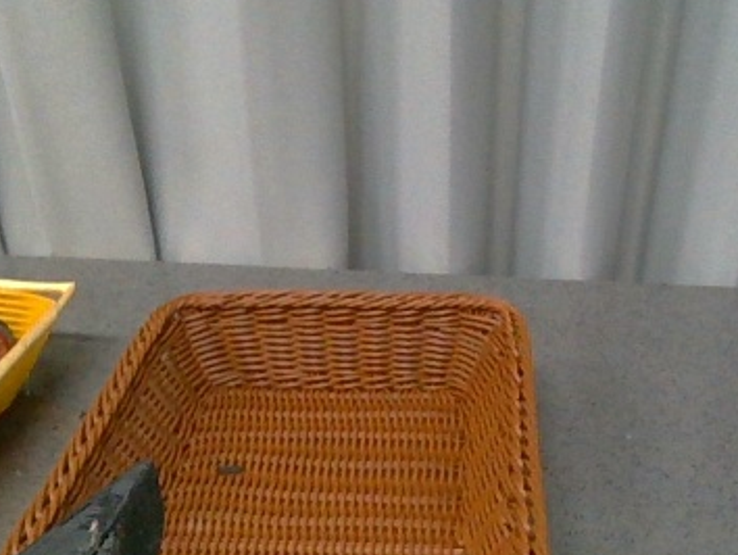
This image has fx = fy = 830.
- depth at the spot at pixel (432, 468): 19.0 inches
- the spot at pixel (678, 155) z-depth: 26.5 inches
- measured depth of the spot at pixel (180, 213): 29.3 inches
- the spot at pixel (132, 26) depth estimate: 26.4 inches
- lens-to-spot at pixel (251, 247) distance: 29.2 inches
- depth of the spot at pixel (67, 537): 3.3 inches
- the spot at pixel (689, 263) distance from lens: 27.6 inches
